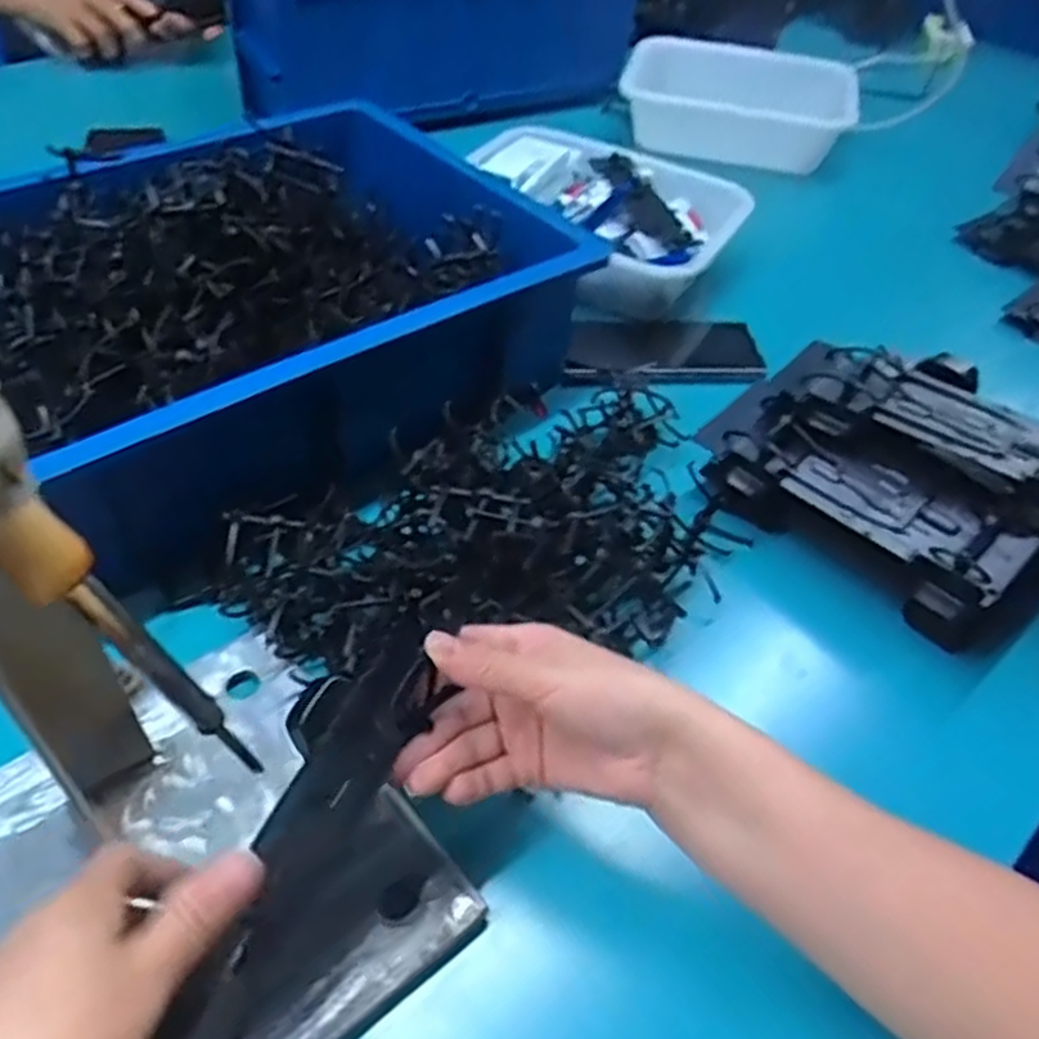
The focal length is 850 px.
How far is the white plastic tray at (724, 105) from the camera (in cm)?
92.7
